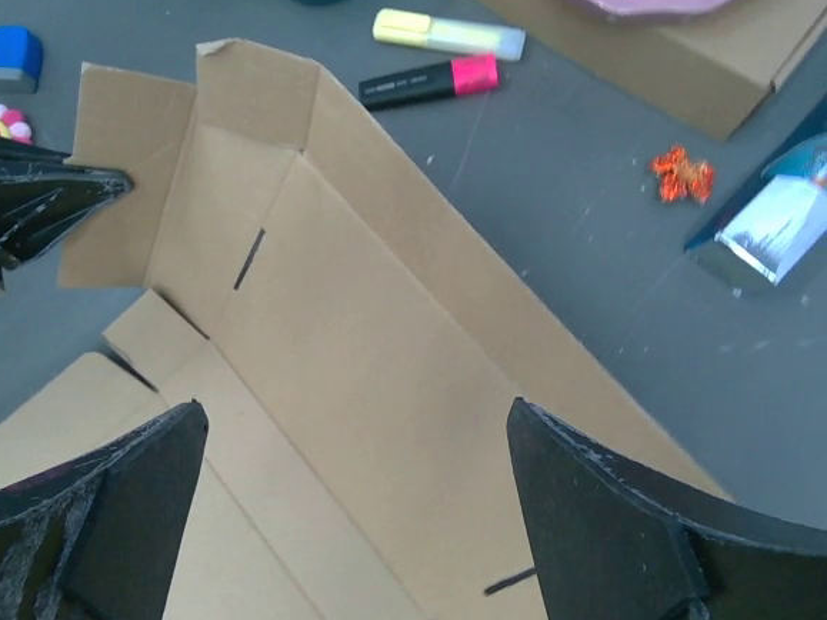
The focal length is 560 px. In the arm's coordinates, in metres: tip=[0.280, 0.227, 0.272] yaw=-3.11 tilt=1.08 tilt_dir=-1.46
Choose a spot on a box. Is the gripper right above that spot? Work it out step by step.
Box: at (710, 69)
Going straight down, the gripper lands at: (404, 435)
Error right in the image: about 0.196 m
Error up in the image: about 0.230 m
Image right, in the arm's axes = (cos(yaw), sin(yaw)) = (cos(-3.11), sin(-3.11)) = (-1.000, -0.032)
Image up, in the arm's axes = (-sin(yaw), cos(yaw)) = (0.032, -1.000)
Move = error right * image right + error up * image up = 0.196 * (-1.000, -0.032) + 0.230 * (0.032, -1.000) = (-0.189, -0.236) m
Goal = tip + move = (0.280, 0.227) + (-0.189, -0.236) = (0.091, -0.009) m
Length of the move = sqrt((-0.189)^2 + (-0.236)^2) = 0.302 m
Lined up (within 0.02 m)? 0.302 >= 0.02, so no
